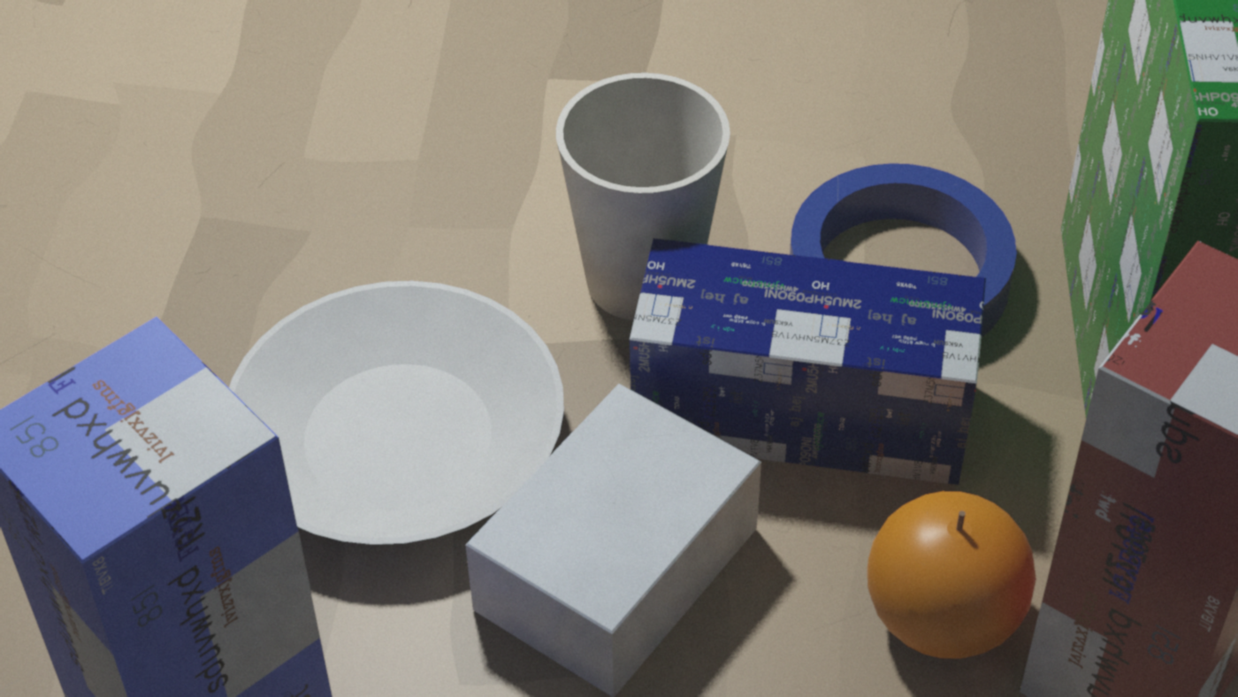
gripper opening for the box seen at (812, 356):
3.5 inches.
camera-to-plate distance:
37.2 inches.
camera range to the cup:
38.5 inches.
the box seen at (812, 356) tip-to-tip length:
5.6 inches.
